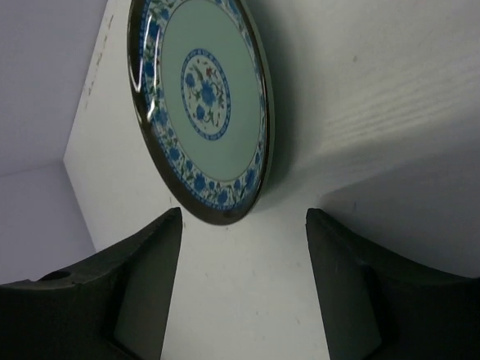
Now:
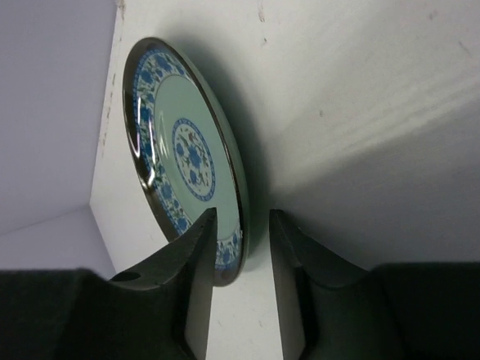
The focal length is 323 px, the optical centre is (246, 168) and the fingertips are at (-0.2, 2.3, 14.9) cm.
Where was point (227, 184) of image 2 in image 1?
[243, 129]
